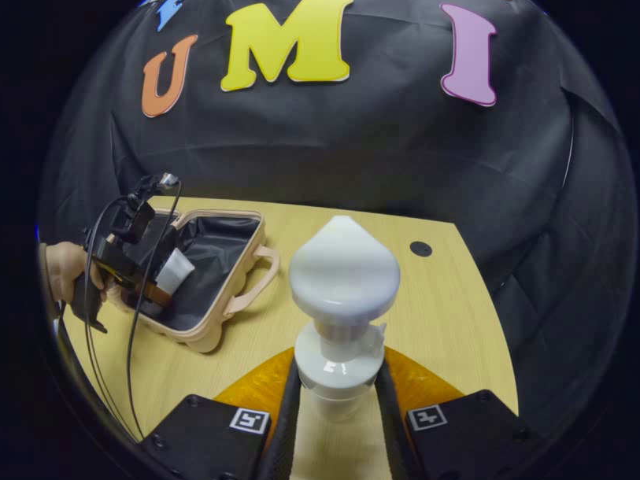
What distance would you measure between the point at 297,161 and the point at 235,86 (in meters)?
0.307

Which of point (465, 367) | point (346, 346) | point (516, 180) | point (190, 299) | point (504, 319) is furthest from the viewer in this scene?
point (504, 319)

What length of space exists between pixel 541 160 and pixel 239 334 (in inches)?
34.92

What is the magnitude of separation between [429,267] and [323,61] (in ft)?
1.947

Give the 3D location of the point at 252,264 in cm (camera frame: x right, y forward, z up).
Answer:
(-12.9, 48.0, -5.2)

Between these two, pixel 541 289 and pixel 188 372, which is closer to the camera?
pixel 188 372

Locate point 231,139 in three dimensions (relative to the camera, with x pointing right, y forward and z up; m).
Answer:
(-0.250, 0.649, 0.323)

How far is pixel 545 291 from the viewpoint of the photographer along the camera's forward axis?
2.047 feet

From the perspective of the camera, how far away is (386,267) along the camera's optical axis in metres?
0.078

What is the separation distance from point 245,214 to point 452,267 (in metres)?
0.472

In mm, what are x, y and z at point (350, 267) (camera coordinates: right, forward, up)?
(10, 79, -10)

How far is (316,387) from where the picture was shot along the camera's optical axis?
0.335 feet

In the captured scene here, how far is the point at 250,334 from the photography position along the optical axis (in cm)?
37.7

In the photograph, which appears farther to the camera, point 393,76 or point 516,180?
point 516,180

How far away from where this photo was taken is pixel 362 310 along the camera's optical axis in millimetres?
70

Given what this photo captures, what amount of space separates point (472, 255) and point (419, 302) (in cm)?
46.9

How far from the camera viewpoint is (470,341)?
349mm

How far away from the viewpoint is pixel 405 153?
58.6 cm

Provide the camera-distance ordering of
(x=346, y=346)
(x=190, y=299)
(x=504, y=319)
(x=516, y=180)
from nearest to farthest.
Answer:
(x=346, y=346), (x=190, y=299), (x=516, y=180), (x=504, y=319)

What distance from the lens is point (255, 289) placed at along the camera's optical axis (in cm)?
39.3

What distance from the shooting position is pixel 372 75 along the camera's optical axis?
474mm

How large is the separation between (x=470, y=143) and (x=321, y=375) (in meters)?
0.670

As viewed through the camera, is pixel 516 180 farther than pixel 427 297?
Yes
